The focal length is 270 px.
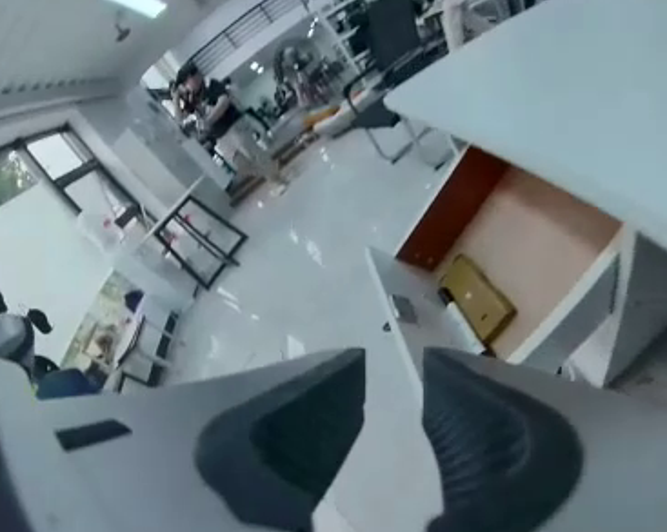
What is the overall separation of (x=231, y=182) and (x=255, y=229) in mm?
2288

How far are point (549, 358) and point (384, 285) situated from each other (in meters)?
0.246

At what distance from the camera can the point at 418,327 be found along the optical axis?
36.9 cm

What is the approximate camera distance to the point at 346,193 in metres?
2.079

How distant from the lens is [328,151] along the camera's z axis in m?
3.165

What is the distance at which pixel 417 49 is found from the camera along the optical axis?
1.103m

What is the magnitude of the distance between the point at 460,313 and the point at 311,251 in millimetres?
1505

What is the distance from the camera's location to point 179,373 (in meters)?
2.108

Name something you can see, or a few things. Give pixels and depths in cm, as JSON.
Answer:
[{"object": "drawer", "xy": [538, 218], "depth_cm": 33.7}]

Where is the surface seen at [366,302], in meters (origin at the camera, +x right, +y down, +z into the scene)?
(0.145, 0.167, 1.260)

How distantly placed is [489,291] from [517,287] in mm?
43

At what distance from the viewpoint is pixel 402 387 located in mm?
903

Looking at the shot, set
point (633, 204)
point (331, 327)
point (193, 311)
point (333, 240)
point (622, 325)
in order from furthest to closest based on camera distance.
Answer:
point (193, 311) > point (333, 240) > point (331, 327) > point (622, 325) > point (633, 204)

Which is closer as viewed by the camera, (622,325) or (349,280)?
(622,325)

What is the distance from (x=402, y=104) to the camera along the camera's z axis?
0.300m

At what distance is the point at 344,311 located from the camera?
4.327 ft

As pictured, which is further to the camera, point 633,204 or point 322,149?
point 322,149

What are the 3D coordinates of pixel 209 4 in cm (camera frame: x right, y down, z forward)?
(-213.3, -373.4, 298.7)
